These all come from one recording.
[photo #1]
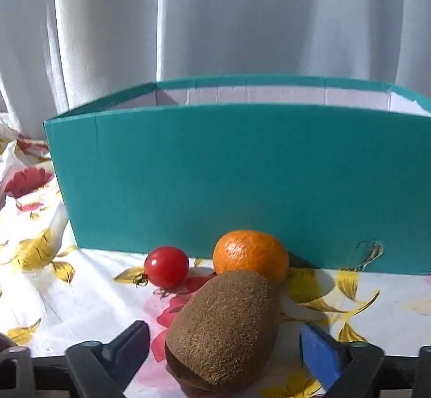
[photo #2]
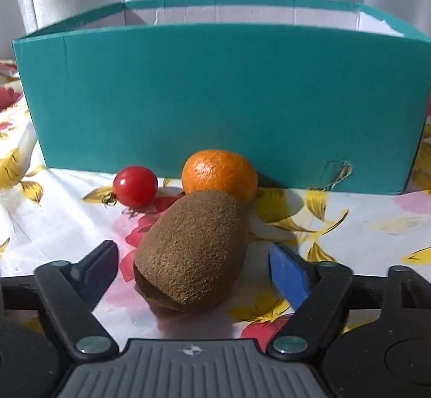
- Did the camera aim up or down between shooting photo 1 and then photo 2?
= down
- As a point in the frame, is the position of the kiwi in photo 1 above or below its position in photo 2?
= below
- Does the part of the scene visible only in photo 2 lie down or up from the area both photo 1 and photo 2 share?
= down
